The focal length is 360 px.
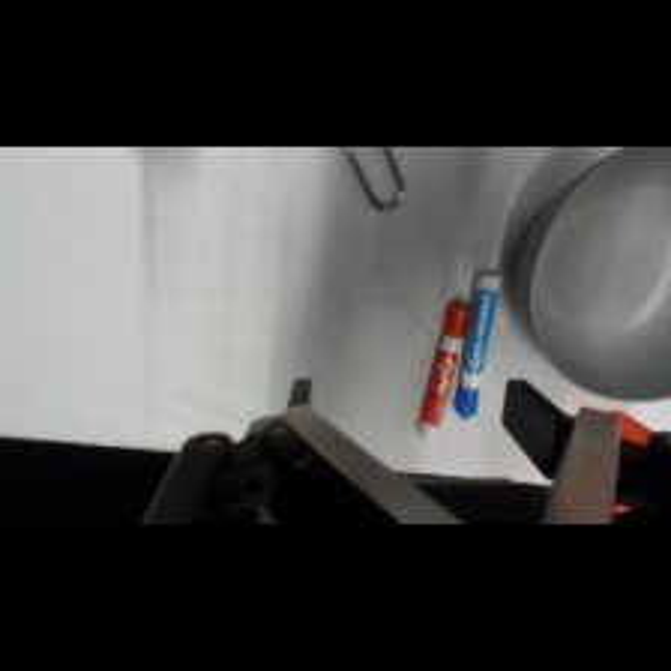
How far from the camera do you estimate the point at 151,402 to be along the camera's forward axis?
0.33 metres

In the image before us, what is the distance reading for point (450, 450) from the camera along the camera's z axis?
33.9cm

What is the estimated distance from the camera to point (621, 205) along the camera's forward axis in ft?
0.90

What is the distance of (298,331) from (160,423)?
155 millimetres

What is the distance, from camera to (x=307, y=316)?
0.994 ft

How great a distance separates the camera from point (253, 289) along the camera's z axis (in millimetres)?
297

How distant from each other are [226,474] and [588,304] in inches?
12.45

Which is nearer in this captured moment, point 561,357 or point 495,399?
point 561,357

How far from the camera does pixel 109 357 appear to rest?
0.31m

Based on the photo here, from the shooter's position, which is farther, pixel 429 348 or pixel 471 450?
pixel 471 450

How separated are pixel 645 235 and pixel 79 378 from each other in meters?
0.48

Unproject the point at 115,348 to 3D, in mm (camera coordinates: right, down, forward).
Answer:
(-190, 8, 310)

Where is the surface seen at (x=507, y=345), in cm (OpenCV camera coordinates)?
(14.7, 0.5, 31.1)

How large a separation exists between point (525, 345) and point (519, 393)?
0.662ft

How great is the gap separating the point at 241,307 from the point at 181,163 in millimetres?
115

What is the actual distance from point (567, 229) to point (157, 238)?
32.0 cm

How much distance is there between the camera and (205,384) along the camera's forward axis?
1.050 feet

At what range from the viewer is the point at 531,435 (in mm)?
127

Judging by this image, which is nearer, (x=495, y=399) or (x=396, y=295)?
(x=396, y=295)

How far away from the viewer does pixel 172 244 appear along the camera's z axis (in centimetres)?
28.6

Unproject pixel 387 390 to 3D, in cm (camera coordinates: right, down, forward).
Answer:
(4.5, 4.5, 32.2)
